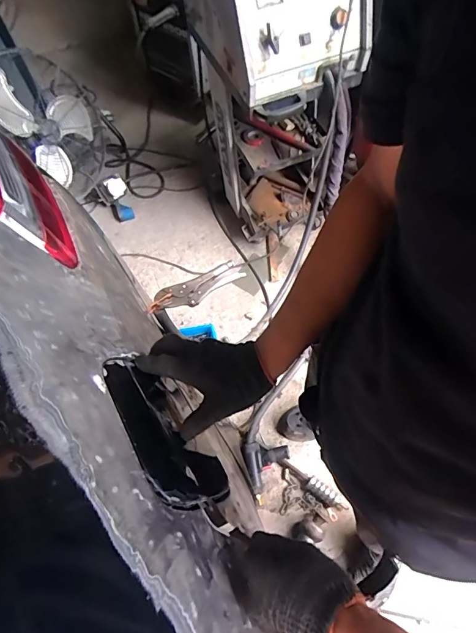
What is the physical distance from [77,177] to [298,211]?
1.108m

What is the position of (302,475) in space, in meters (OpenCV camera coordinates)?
(0.209, 0.518, 1.274)

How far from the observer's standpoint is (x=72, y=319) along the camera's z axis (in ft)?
1.554

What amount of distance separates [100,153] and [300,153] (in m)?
1.099

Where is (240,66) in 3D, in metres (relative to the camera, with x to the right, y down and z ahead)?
(0.008, -0.664, 1.124)

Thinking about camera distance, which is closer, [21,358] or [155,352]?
[21,358]

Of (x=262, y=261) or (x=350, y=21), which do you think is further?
(x=262, y=261)

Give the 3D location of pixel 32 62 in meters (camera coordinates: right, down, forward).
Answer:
(-0.855, -1.050, 1.764)

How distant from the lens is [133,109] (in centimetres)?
237.6

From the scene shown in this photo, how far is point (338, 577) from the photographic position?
1.097 feet

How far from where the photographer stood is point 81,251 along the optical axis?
23.56 inches

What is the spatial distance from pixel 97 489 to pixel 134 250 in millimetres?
1546

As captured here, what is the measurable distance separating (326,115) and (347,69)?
38.2 centimetres

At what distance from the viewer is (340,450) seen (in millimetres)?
385

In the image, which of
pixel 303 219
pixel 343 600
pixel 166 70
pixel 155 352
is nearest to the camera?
pixel 343 600

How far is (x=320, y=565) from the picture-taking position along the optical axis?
340 mm

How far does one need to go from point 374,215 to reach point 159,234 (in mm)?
1491

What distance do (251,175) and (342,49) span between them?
0.681 m

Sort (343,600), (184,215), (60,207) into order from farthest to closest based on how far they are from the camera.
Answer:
(184,215), (60,207), (343,600)

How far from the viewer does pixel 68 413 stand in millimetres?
371

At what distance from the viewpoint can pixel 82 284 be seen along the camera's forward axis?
535 mm

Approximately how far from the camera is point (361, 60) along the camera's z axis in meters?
1.180

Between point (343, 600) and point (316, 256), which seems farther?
point (316, 256)
